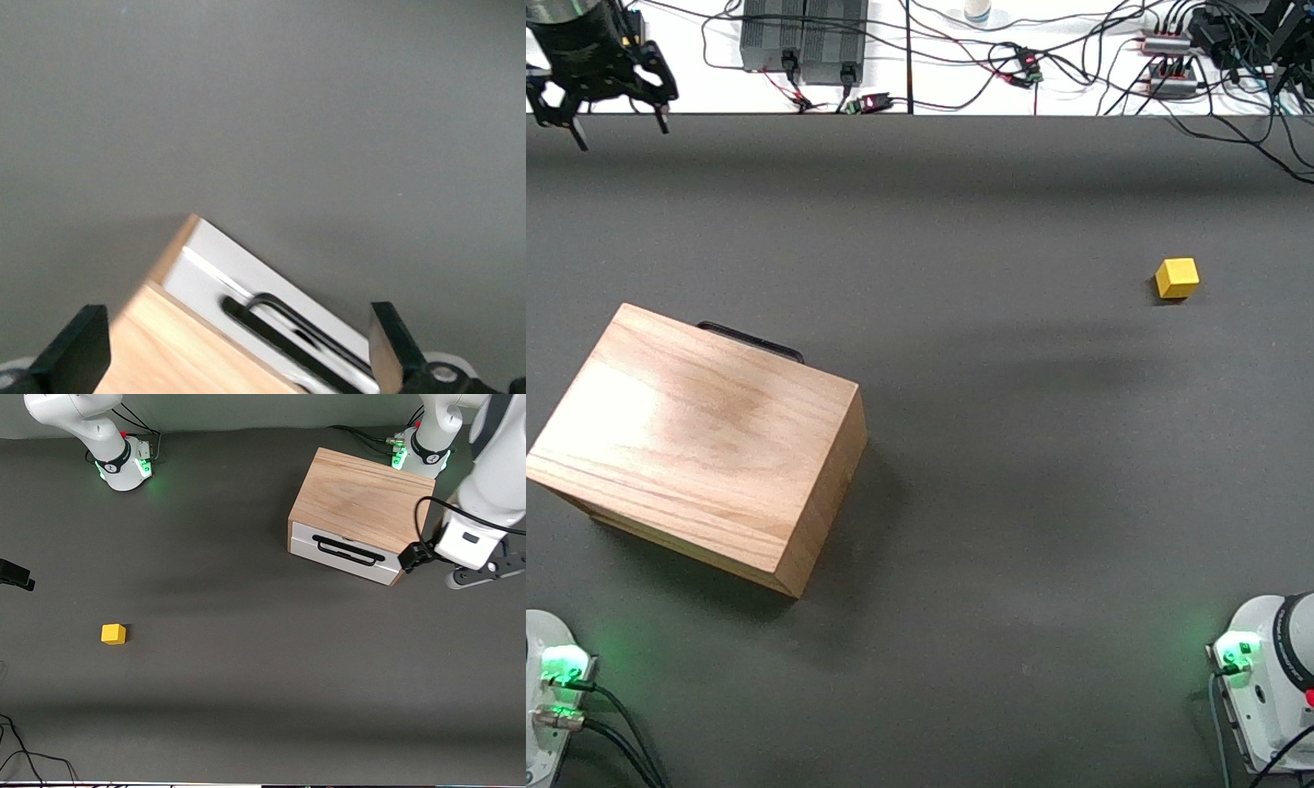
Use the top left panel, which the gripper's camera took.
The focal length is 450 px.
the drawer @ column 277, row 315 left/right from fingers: right 1.8 centimetres
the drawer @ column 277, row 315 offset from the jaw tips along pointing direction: 26.1 centimetres
